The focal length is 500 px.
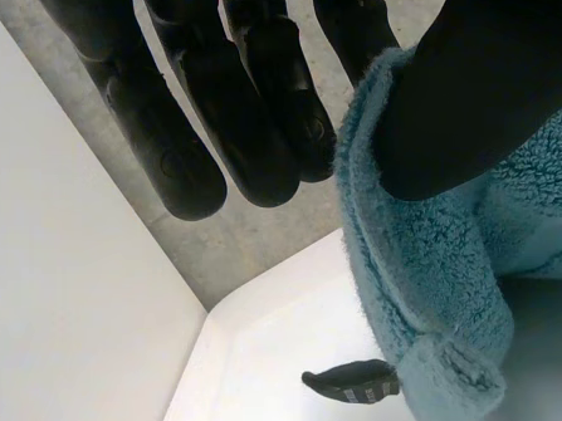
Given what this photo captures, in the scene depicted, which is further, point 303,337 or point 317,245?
point 317,245

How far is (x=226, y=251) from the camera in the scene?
2.240 ft

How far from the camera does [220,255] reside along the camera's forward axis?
68.4 cm

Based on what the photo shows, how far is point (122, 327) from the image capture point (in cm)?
49.3

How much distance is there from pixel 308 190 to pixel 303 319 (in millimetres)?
224

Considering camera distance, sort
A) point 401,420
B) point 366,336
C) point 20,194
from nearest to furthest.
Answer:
point 401,420 → point 366,336 → point 20,194

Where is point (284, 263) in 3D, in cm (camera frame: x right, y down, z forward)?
(0.6, 7.1, 66.8)

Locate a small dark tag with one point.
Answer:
(355,380)

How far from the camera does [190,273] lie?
68.9cm

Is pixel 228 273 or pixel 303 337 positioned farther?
pixel 228 273

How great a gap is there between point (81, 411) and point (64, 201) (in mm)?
229

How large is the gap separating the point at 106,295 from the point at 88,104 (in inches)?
10.66

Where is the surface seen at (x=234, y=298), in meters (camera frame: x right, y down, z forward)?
(-0.060, 0.116, 0.660)

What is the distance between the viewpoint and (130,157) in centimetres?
66.0

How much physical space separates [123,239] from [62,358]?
21.0 centimetres

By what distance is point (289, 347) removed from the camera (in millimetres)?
443

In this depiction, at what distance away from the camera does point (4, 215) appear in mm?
438

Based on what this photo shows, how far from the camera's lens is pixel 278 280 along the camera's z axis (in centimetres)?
62.0
